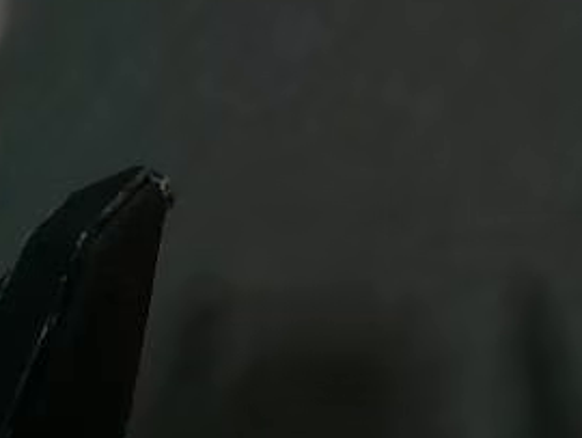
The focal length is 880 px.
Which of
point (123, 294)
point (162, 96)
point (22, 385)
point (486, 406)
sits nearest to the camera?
point (22, 385)

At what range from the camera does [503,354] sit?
21.3cm

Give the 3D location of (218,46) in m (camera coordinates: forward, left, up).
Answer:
(0.251, 0.021, 0.050)

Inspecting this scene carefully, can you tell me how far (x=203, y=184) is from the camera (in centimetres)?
24.4

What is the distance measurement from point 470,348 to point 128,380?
0.130 m

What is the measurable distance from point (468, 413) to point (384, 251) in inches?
1.70

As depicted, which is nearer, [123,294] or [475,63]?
[123,294]

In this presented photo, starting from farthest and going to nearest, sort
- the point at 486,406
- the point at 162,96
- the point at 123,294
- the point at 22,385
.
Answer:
the point at 162,96 > the point at 486,406 > the point at 123,294 > the point at 22,385

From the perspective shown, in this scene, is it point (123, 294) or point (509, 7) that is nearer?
point (123, 294)

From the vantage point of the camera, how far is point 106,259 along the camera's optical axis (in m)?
0.092

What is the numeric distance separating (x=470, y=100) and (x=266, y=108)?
56 millimetres

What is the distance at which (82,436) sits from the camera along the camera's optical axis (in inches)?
3.38

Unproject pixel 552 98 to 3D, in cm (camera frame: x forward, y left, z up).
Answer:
(22.3, -6.9, 3.1)

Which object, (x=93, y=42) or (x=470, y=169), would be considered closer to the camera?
(x=470, y=169)

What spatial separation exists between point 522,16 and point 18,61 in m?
0.163

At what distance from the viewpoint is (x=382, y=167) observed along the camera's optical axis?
22.7cm

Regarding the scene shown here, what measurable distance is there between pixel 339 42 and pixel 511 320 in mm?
87

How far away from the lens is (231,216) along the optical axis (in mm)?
239

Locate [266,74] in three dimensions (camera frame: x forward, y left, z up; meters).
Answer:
(0.243, 0.007, 0.040)

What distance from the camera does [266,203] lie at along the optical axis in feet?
0.772

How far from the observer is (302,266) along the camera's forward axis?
0.229 meters

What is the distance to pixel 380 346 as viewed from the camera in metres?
0.219
